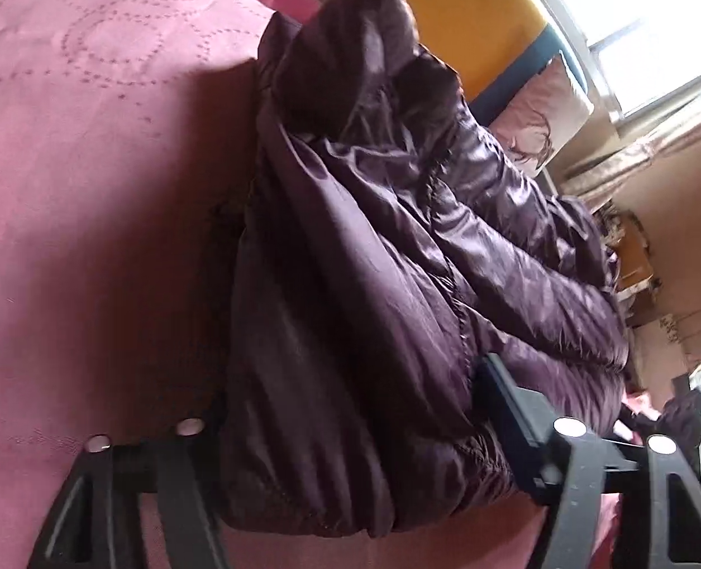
I'm trying to figure out if the point at x=486, y=23 or the point at x=121, y=294 is closer to the camera. Which?
From the camera's viewpoint, the closer of the point at x=486, y=23 and the point at x=121, y=294 is the point at x=121, y=294.
What margin of depth does the point at x=600, y=210 have over the point at x=540, y=167? In centimetres, please. A rough figure will do.
Taking the point at x=540, y=167 as the reference, the point at x=600, y=210 is farther away by 58 cm.
Can you tell me which is farther away, the point at x=571, y=101 or the point at x=241, y=110?
Comparing the point at x=241, y=110 and the point at x=571, y=101, the more distant object is the point at x=571, y=101.
From the camera, how far is the point at x=249, y=37? In centimetres, please. A rough figure will do.
The camera's distance to the point at x=249, y=37 comes out to 20 cm.
